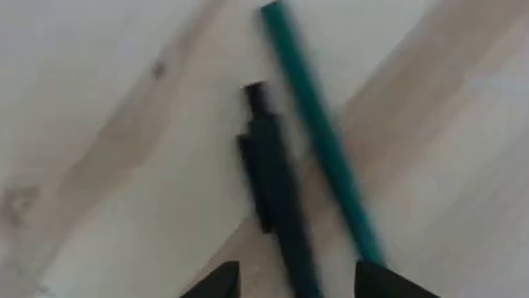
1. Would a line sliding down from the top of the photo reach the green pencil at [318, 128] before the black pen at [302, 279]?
Yes.
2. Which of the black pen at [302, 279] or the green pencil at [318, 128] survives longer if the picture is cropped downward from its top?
The black pen.
